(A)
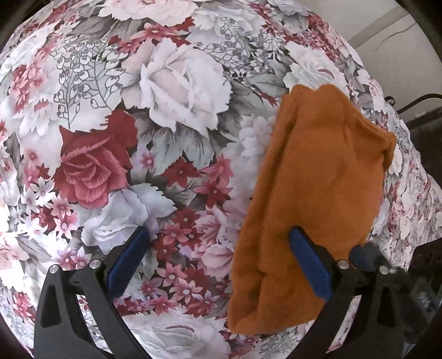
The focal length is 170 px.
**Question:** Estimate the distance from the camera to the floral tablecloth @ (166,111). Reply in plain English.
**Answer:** That's 10.3 centimetres.

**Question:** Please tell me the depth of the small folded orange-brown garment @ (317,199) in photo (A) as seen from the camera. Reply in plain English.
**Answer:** Close to 11.2 centimetres.

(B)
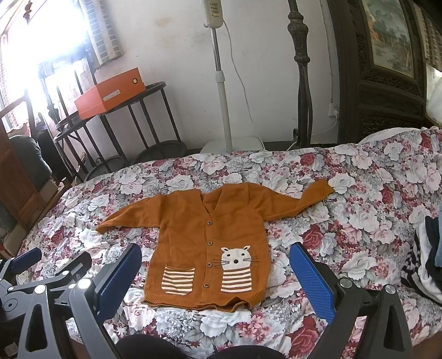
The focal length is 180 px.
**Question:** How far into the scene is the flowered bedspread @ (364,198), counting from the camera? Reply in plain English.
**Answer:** Somewhere near 44.9 centimetres.

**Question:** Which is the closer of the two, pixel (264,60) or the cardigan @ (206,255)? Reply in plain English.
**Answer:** The cardigan @ (206,255) is the nearer one.

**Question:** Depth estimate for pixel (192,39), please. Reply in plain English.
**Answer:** Maybe 110.0 centimetres.

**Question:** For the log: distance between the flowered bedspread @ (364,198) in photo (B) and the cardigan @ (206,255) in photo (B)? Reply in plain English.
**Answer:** Roughly 52.4 centimetres.

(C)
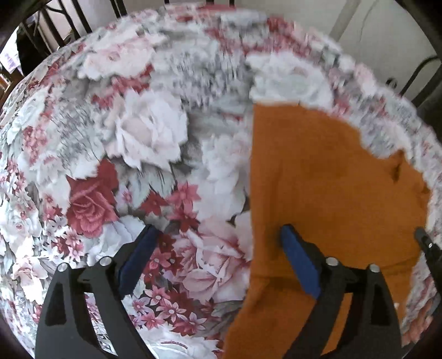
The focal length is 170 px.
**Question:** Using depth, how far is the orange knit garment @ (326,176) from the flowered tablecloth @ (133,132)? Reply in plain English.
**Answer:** They're about 16.7 centimetres apart.

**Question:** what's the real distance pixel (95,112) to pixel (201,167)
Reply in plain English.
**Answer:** Close to 12.0 centimetres.

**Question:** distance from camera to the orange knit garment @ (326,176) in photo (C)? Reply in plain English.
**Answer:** It's about 12.2 centimetres away.

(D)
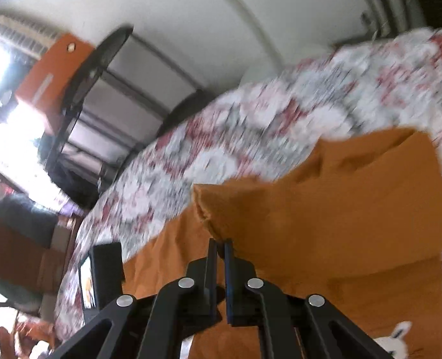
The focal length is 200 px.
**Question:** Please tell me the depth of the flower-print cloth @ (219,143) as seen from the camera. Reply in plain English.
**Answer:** 33.2 centimetres or so.

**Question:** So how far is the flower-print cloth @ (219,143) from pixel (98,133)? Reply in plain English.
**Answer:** Just about 91.8 centimetres.

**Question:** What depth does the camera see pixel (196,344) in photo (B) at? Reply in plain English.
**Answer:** Approximately 24.6 centimetres.

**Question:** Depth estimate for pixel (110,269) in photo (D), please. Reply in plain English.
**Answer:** 12.3 centimetres, roughly.

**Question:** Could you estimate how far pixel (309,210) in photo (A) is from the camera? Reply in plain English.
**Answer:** About 11.3 centimetres from the camera.

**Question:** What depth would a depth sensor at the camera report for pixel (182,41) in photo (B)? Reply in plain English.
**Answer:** Maybe 109.9 centimetres.

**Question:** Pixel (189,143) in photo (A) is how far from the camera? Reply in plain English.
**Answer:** It's 11.0 centimetres away.

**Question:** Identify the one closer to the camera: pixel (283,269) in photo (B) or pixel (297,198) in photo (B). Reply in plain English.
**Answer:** Looks like pixel (283,269) in photo (B).

